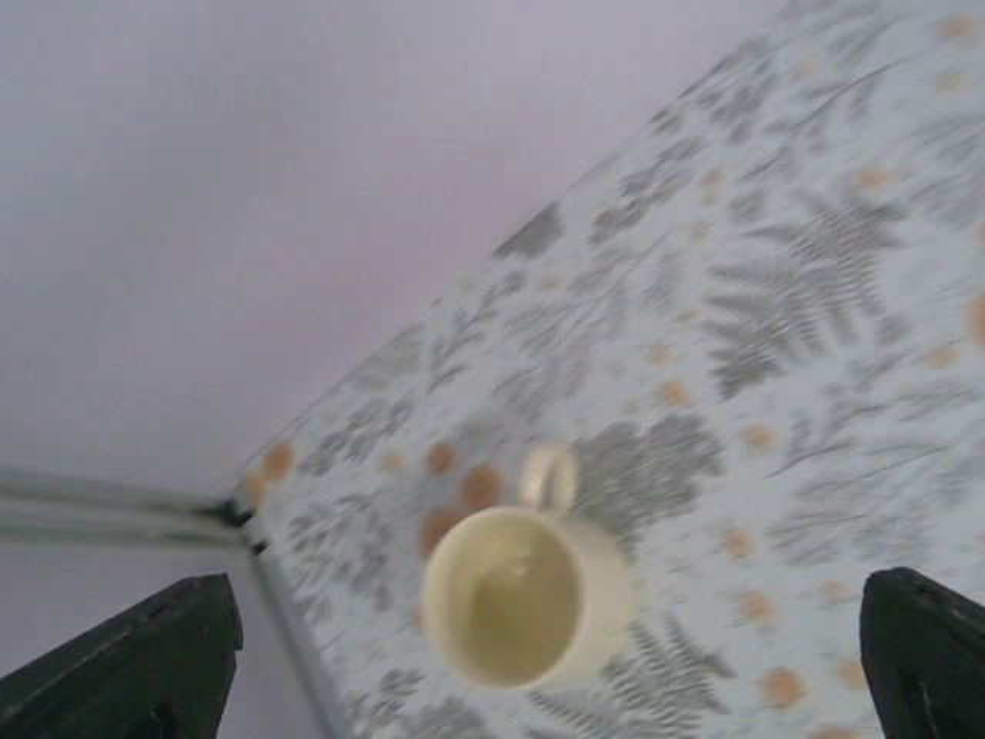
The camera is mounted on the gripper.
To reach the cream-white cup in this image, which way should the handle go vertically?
Down.
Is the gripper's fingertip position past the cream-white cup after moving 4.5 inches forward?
No.
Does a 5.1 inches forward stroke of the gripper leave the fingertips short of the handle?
Yes.
